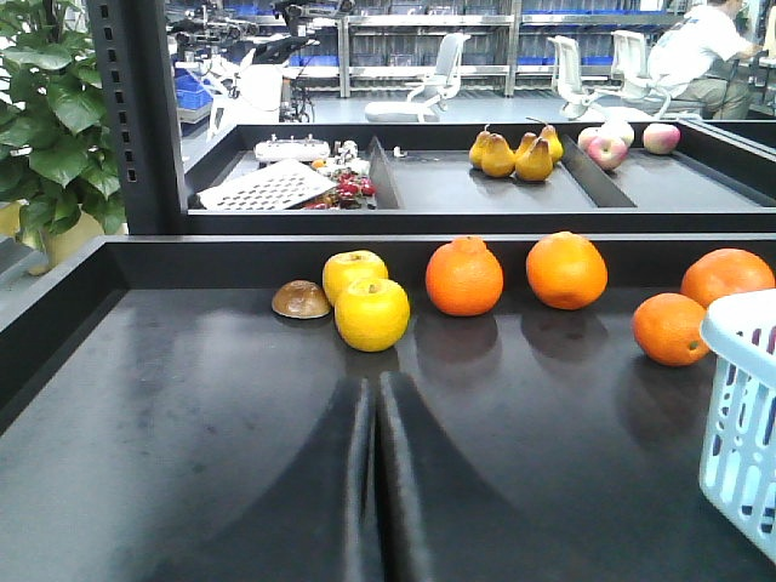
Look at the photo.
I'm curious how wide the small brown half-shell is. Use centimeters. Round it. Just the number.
7

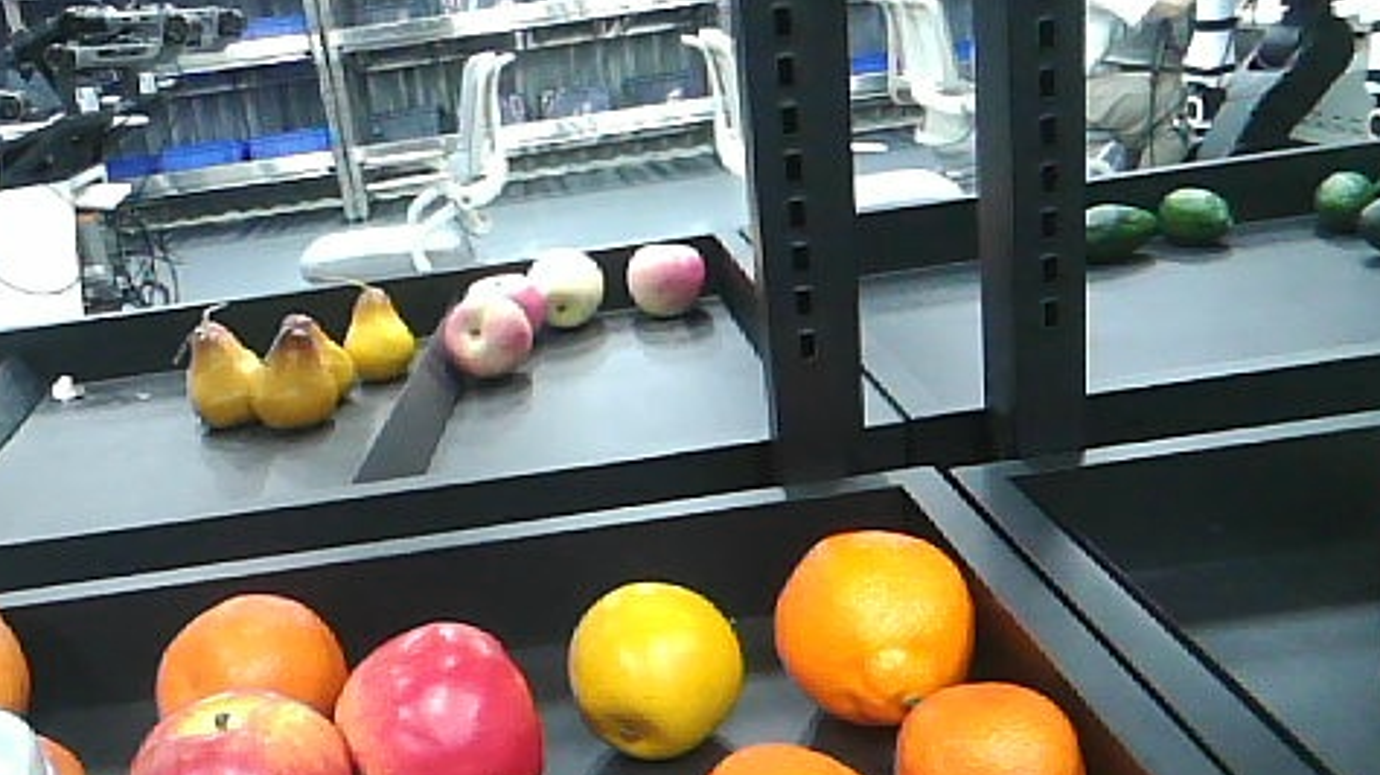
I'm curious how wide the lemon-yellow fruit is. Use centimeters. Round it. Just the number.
8

